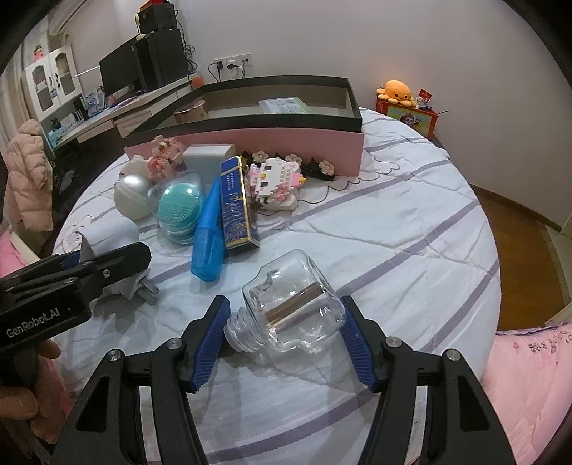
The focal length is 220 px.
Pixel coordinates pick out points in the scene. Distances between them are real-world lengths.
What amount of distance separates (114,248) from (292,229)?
125 mm

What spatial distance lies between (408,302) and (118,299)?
204 millimetres

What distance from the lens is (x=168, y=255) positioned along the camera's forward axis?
0.507ft

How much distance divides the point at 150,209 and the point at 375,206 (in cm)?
19.6

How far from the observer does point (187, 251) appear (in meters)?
0.156

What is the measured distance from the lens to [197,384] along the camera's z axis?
6.2 centimetres

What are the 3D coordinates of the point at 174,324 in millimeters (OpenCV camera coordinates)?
(-67, 50, 120)

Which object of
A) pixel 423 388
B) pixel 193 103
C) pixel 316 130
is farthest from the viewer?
pixel 193 103

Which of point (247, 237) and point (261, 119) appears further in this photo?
point (261, 119)

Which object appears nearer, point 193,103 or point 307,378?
point 307,378

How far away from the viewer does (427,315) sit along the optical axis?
0.108m

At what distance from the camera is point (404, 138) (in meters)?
0.246

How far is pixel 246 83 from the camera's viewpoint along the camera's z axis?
0.326 m

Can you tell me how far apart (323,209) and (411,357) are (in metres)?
0.130

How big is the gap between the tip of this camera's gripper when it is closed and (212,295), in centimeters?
4.5

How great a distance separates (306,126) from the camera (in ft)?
0.556

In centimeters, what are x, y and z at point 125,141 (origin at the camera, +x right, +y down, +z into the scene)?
(-19.9, -13.3, 20.5)

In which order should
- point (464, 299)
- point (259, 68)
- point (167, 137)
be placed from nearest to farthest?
point (464, 299) → point (167, 137) → point (259, 68)

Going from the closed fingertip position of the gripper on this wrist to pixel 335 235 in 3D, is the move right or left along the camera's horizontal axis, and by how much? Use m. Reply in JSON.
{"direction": "right", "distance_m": 0.037}

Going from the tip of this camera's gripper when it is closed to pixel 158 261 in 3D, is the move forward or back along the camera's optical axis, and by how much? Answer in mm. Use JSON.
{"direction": "forward", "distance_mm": 22}

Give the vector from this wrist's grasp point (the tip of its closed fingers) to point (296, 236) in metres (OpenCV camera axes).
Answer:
(0.009, -0.043, 0.027)

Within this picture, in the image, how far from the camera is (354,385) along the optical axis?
0.299ft

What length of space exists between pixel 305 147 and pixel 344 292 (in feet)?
0.431

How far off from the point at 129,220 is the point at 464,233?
27.2 cm

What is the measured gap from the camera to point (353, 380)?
0.093 meters

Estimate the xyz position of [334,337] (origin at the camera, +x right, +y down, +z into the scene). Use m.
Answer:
(0.028, 0.049, 0.109)

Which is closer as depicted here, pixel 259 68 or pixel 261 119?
pixel 261 119
